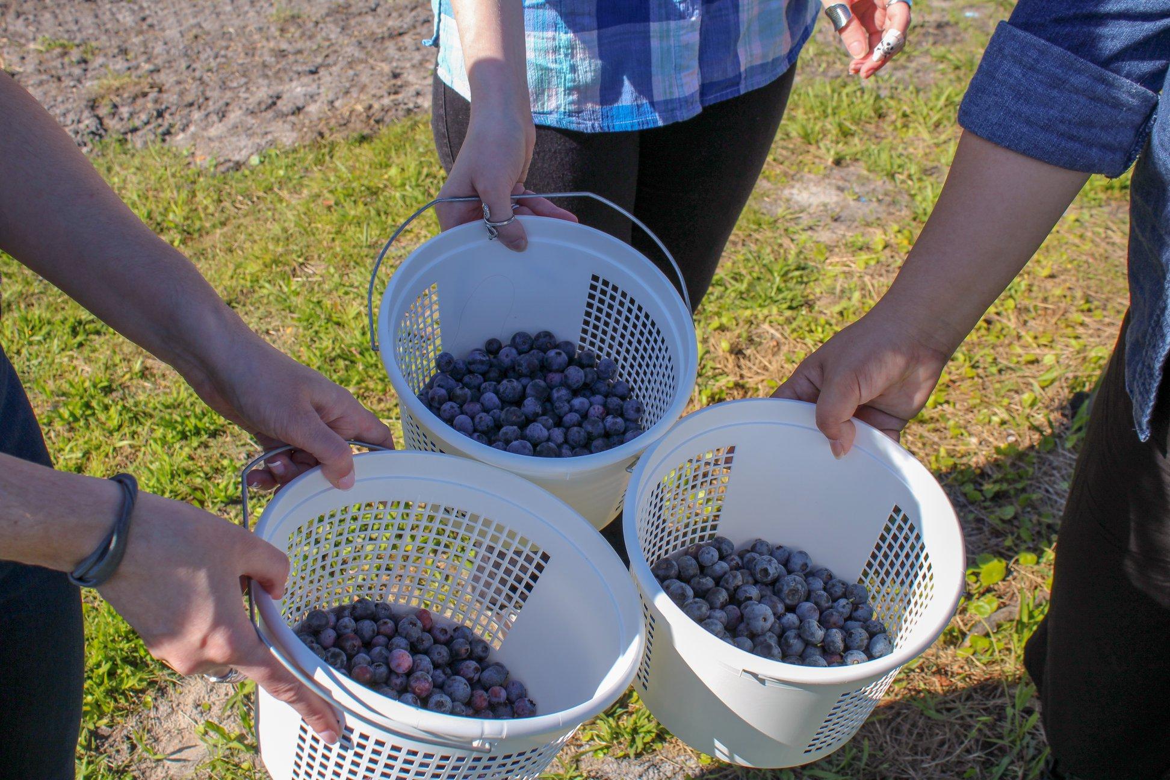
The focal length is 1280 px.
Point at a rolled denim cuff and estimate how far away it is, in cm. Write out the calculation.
Pixel: (1057, 106)
Edge pixels: (975, 76), (1146, 139)
Span in pixels = √((1146 − 975)² + (139 − 76)²) = 182 px
Actual span ≈ 11.7 cm
Depth = focal length × actual span / span in pixels = 1280 × 11.7 / 182 = 82.3 cm
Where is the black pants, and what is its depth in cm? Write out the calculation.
Pixel: (652, 174)
Edge pixels: (438, 146), (753, 185)
Span in pixels = √((753 − 438)² + (185 − 146)²) = 317 px
Actual span ≈ 26.9 cm
Depth = focal length × actual span / span in pixels = 1280 × 26.9 / 317 = 108.6 cm
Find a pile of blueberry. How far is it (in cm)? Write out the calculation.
Pixel: (774, 602)
Edge pixels: (653, 565), (892, 644)
Span in pixels = √((892 − 653)² + (644 − 565)²) = 252 px
Actual span ≈ 18.0 cm
Depth = focal length × actual span / span in pixels = 1280 × 18.0 / 252 = 91.4 cm
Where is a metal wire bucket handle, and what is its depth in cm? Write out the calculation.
Pixel: (516, 197)
Edge pixels: (374, 265), (649, 229)
Span in pixels = √((649 − 374)² + (265 − 229)²) = 277 px
Actual span ≈ 19.8 cm
Depth = focal length × actual span / span in pixels = 1280 × 19.8 / 277 = 91.5 cm
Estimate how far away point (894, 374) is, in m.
0.902
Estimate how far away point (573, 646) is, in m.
0.855
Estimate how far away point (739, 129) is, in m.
1.072
